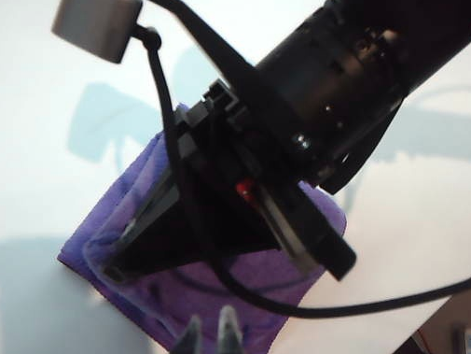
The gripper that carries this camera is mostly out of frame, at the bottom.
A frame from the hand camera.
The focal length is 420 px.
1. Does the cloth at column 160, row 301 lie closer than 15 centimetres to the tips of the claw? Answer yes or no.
no
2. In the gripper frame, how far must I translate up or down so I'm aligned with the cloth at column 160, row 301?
12.8 centimetres down
